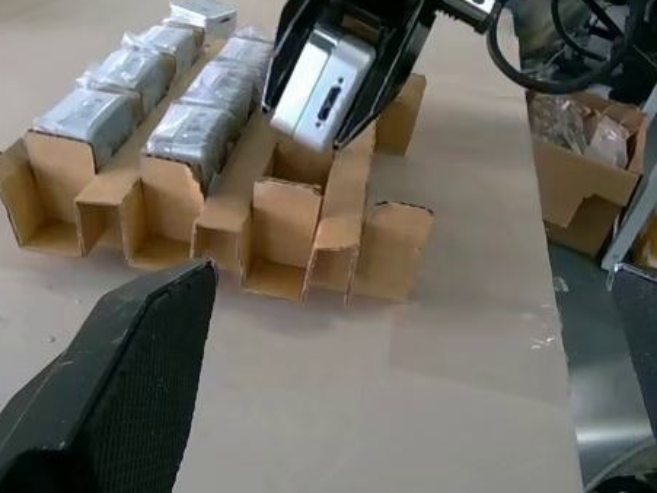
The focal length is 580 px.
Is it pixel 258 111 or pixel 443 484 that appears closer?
pixel 443 484

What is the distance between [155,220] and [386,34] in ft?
0.393

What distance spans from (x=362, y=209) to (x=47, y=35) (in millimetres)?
298

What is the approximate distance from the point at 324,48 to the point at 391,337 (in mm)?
114

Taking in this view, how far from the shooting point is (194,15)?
410 mm

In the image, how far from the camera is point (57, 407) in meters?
0.062

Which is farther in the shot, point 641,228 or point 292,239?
point 641,228

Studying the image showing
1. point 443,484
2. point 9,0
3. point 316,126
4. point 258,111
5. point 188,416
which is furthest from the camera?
point 9,0

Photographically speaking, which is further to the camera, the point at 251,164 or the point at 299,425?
the point at 251,164

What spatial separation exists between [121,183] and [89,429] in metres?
0.174

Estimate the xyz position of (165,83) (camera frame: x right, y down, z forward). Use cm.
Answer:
(-7.9, -7.9, 28.4)

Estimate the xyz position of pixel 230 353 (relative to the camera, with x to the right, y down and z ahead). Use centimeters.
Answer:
(-3.5, 3.8, 20.9)

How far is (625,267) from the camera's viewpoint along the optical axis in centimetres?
9.8

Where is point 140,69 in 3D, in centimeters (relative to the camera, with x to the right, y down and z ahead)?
(-8.7, -8.3, 27.0)

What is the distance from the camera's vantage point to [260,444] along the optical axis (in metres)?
0.180

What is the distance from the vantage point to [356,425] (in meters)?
0.191

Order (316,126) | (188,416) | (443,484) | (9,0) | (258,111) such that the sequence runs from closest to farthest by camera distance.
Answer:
1. (188,416)
2. (443,484)
3. (316,126)
4. (258,111)
5. (9,0)

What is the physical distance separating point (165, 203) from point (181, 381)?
15.3cm

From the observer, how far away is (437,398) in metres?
0.204

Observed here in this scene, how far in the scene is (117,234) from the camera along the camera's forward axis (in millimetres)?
238

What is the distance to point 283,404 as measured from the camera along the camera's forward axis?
194 millimetres

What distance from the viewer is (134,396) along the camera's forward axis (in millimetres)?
70

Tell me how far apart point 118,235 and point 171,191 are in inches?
1.31
